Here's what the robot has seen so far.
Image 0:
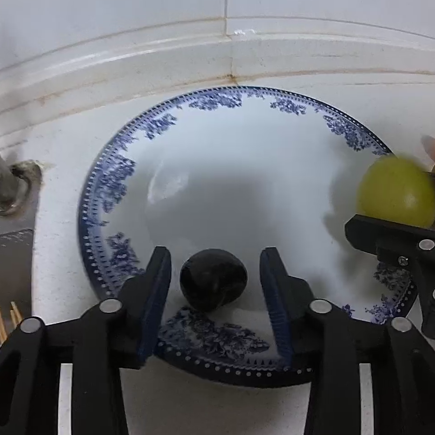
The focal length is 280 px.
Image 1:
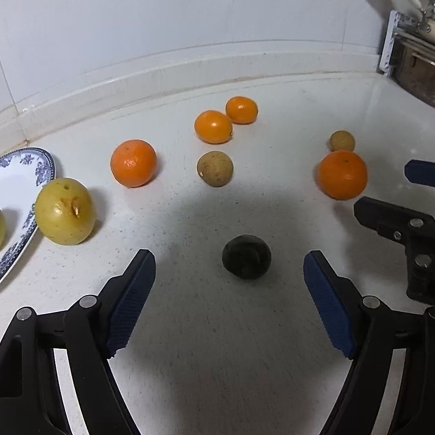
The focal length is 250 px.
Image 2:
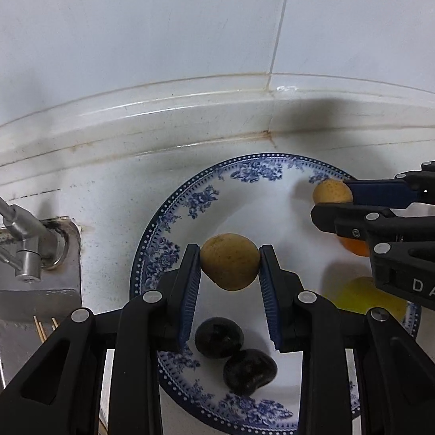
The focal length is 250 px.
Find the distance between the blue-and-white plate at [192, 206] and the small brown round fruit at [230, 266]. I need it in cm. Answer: 8.2 centimeters
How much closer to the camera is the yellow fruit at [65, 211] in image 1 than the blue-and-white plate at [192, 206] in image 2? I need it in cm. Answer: 4.4 centimeters
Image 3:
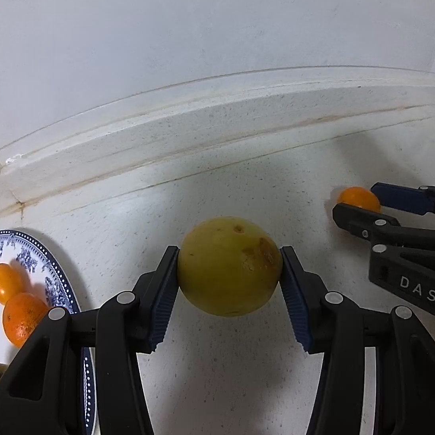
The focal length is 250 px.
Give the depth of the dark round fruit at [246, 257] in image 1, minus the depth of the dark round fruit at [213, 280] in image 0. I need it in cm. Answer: 2.4 centimeters
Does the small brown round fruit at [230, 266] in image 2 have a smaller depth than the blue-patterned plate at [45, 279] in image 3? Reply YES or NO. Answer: YES
